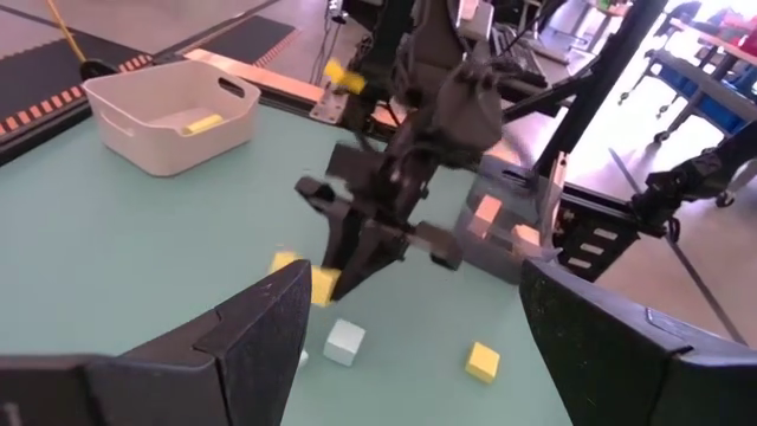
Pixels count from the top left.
The white block located at (345, 336) is roughly 2.9 cm across.
For the cube located at (481, 365), the width is 3.2 cm.
A straight line from the white block located at (345, 336) to the cube located at (481, 365) would be 14.8 cm long.
The range from the camera to the cube located at (481, 365) is 40.0 cm.
In camera coordinates, the white block located at (345, 336) has a depth of 37.0 cm.
